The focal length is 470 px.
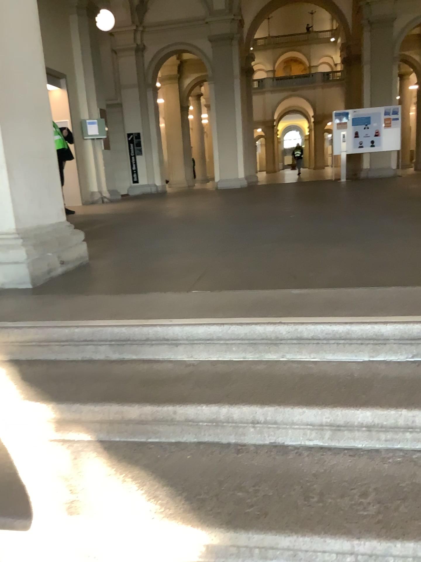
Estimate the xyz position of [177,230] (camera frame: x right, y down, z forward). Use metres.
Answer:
(-0.28, -0.39, 4.09)

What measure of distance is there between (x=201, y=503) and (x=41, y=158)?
2.10 m

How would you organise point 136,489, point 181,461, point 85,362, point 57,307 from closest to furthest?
point 136,489
point 181,461
point 85,362
point 57,307

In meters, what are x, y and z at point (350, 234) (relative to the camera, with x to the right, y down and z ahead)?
(1.00, -0.28, 3.32)

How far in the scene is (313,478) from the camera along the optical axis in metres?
1.26

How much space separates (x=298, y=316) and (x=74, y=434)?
0.84 meters

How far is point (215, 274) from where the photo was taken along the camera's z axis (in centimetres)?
235

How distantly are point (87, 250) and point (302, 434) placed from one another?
7.99 feet

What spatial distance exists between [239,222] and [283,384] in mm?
2993

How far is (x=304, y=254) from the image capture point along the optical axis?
270 centimetres

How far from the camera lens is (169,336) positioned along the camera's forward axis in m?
1.70

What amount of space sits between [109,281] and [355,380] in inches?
54.4

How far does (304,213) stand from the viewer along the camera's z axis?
4.69 metres

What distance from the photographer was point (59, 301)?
6.77ft

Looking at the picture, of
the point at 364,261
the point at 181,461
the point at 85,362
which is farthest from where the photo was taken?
the point at 364,261

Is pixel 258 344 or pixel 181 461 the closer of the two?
pixel 181 461

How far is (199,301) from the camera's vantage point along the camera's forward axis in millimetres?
1897

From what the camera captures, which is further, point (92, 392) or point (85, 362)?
point (85, 362)

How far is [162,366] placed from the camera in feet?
5.47

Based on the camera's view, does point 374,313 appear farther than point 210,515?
Yes

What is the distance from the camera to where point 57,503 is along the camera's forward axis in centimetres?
125

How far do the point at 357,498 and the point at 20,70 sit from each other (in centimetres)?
249

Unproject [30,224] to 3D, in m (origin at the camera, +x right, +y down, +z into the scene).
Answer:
(-0.96, -0.27, 2.52)
